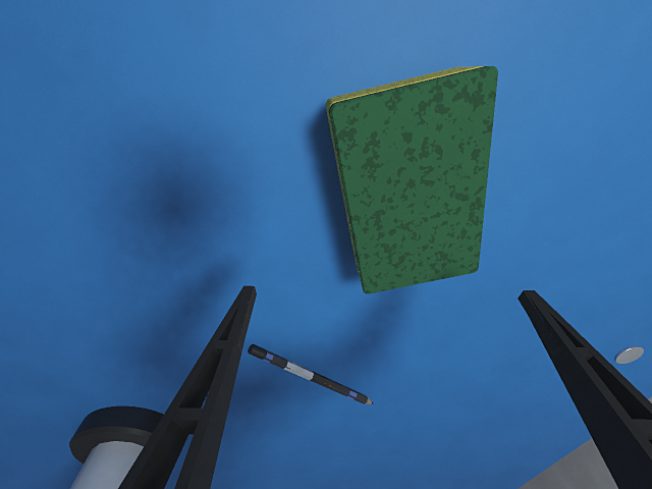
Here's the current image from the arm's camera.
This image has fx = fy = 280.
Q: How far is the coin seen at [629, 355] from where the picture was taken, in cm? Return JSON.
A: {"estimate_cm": 25.5}
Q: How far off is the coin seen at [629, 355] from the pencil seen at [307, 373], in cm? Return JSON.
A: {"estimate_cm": 29.1}
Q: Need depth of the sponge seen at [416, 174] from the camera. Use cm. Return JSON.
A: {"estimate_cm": 12.3}
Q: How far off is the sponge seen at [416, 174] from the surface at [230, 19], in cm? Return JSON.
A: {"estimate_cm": 10.0}
